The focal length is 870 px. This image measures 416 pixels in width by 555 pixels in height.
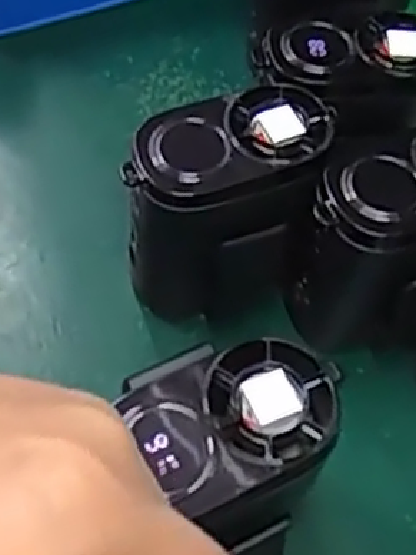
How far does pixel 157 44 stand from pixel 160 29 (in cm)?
1.1

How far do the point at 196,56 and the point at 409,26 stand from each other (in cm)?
12.4

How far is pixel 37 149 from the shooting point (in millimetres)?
373

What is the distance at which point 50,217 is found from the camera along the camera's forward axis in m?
0.355

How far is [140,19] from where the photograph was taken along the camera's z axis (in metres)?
0.415

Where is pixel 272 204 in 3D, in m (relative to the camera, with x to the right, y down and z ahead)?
(0.020, -0.024, 0.279)

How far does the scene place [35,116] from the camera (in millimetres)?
380

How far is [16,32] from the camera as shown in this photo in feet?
1.318

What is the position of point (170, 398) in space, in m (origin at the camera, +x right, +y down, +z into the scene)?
(-0.010, 0.031, 0.235)

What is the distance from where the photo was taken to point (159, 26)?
1.347ft

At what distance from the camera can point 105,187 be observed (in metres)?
0.364

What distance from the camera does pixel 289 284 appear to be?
0.313m

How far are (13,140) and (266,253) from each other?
5.51 inches

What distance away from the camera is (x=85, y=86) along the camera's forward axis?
0.389 meters

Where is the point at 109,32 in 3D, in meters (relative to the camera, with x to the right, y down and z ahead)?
(-0.048, -0.120, 0.409)
